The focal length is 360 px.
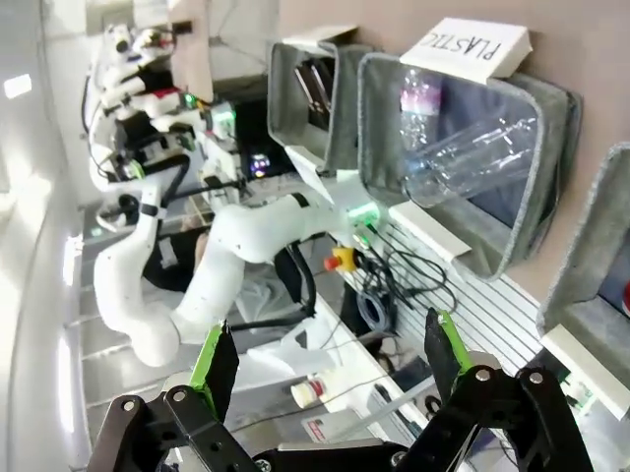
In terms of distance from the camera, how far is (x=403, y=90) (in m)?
0.448

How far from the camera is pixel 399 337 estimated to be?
0.972 meters

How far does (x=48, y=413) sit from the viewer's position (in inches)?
75.60

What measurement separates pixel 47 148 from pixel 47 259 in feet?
5.390

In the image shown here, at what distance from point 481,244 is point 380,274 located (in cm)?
50.4

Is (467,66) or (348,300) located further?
(348,300)

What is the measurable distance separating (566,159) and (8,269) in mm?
3121

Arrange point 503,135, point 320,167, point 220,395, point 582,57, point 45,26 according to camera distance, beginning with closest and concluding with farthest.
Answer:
1. point 220,395
2. point 582,57
3. point 503,135
4. point 320,167
5. point 45,26

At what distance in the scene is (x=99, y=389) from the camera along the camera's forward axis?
2704 mm

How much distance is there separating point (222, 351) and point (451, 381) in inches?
3.24

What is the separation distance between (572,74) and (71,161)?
5.992 metres

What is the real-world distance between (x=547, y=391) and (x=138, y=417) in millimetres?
120

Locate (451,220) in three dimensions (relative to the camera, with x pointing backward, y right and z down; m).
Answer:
(-0.482, 0.192, -0.031)

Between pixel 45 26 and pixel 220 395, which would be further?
pixel 45 26

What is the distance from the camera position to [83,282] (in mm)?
3711

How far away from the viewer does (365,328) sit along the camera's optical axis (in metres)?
1.058

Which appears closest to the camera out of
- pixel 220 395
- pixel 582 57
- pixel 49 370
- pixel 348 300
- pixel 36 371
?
pixel 220 395

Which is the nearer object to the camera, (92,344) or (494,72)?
(494,72)

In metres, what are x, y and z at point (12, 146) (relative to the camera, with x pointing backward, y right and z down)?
(-2.417, -2.855, -0.915)

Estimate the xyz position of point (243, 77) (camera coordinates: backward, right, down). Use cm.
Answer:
(-230.2, -50.2, -116.4)

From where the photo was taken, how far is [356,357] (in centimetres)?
99.6

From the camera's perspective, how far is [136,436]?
0.272 ft

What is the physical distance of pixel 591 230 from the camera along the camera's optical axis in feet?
0.896
